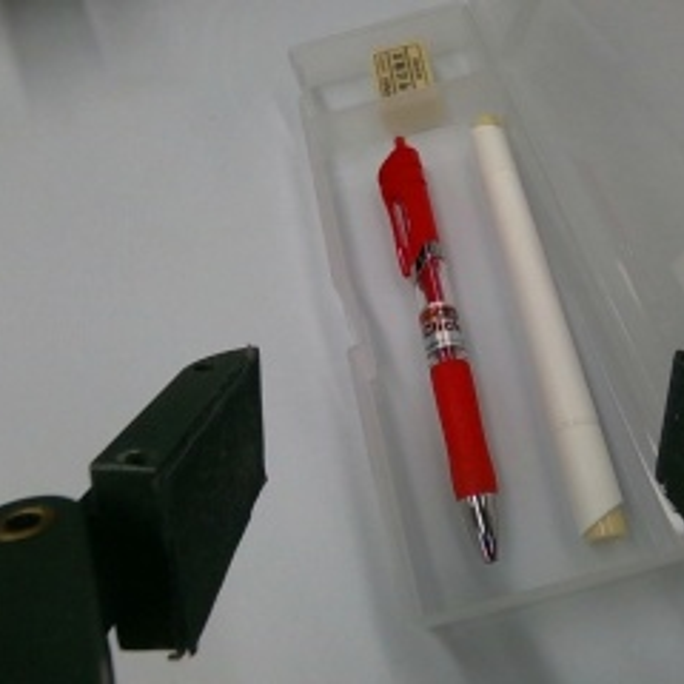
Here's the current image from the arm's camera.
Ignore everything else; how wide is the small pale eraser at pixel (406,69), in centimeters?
2.0 centimeters
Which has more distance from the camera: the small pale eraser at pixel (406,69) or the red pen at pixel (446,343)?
The small pale eraser
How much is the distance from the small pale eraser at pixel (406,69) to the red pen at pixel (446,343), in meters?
0.116 meters
